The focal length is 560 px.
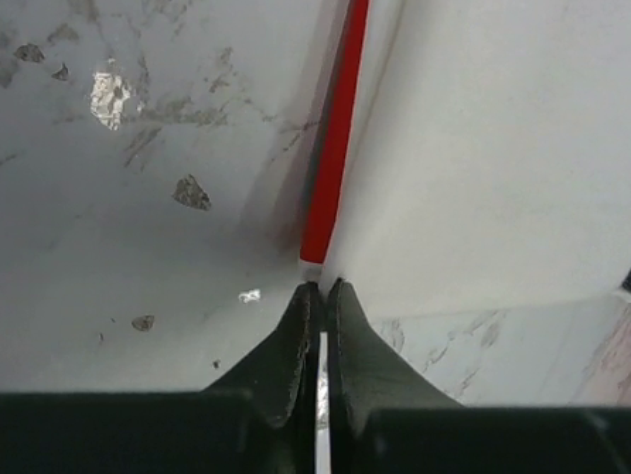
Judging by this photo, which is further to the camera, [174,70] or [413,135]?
[413,135]

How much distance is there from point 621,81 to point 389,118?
117 millimetres

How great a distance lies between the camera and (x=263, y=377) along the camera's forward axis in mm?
85

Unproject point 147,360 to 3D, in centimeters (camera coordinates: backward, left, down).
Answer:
(-13.9, 4.2, 3.1)

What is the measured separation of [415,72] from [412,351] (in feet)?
0.357

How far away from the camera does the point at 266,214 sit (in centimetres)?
14.3

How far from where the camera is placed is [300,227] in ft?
0.499

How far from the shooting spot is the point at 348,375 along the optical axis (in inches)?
3.36

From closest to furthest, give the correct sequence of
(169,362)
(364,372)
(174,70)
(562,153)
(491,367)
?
(364,372), (174,70), (169,362), (562,153), (491,367)

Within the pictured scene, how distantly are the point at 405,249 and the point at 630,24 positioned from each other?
11.8 cm

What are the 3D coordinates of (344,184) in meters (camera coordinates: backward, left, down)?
(-0.149, -0.008, -0.014)

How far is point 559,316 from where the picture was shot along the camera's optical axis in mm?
281

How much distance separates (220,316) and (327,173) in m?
0.047

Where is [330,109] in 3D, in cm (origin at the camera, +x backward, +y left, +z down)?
(-14.2, -0.4, -3.3)

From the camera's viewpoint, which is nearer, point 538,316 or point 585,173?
point 585,173

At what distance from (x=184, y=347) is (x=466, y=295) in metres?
0.113

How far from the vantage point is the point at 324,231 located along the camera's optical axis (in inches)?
5.87

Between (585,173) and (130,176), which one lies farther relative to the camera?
(585,173)

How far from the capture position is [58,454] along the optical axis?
0.032m

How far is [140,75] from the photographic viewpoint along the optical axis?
4.35 inches

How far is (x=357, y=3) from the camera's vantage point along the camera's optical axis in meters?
0.133

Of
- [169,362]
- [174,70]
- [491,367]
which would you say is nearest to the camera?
[174,70]

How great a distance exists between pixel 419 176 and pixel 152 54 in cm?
8.6
